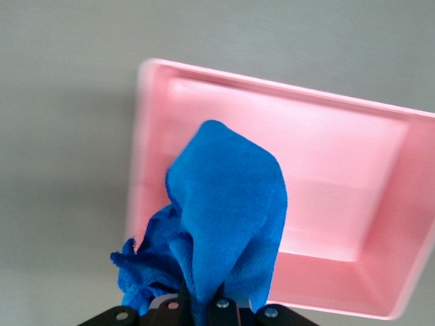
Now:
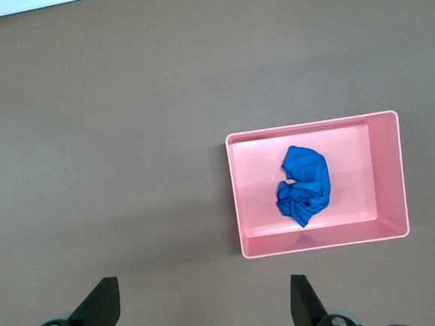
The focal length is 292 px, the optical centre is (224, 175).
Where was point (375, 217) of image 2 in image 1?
[352, 259]
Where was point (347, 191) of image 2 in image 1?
[329, 212]
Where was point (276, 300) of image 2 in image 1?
hidden
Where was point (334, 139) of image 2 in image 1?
[345, 128]
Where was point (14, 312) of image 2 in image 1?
out of view
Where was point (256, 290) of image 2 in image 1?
hidden
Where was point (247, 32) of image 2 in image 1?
out of view
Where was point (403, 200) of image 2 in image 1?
[409, 267]
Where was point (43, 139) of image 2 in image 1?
out of view
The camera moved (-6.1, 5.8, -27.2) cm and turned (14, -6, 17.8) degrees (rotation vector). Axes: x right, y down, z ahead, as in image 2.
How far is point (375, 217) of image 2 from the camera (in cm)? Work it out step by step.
Match in image 1: (352, 259)
Lens distortion: small
Corrected for the turn = (352, 259) rotated by (-14, 6, -17.8) degrees = (440, 293)
Parallax in y = 293 − 217 = 76 px
Pixels from centre = 293 − 175 = 118 px
Depth = (focal length × move down − pixels from centre × move ahead) ÷ parallax = (292 × 5.8 − 118 × (-27.2)) ÷ 76 = (1693.6 − (-3209.6)) ÷ 76 = 4903.2 ÷ 76 = 64.5 cm
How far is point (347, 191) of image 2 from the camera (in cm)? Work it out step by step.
Match in image 1: (329, 212)
Lens distortion: small
Corrected for the turn = (329, 212) rotated by (-14, 6, -17.8) degrees = (390, 247)
Parallax in y = 247 − 191 = 56 px
Pixels from centre = 247 − 175 = 72 px
Depth = (focal length × move down − pixels from centre × move ahead) ÷ parallax = (292 × 5.8 − 72 × (-27.2)) ÷ 56 = (1693.6 − (-1958.4)) ÷ 56 = 3652 ÷ 56 = 65.2 cm
